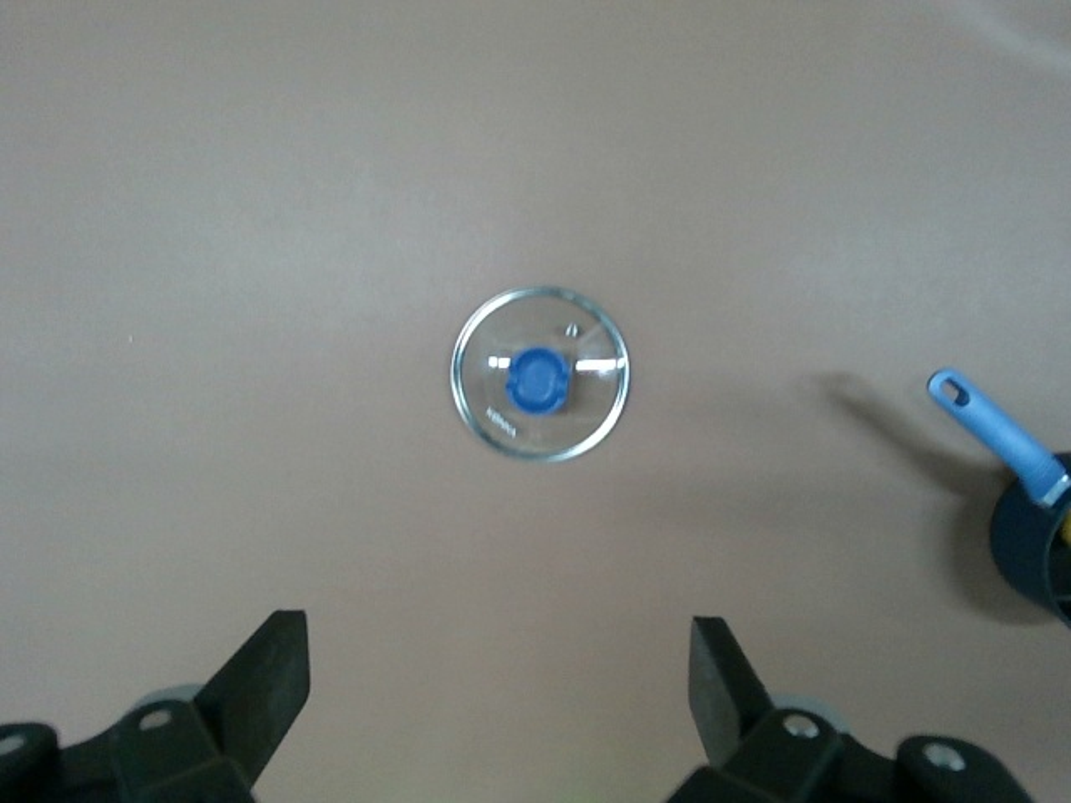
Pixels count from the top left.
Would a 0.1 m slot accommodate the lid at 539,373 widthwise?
no
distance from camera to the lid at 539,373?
22.8 in
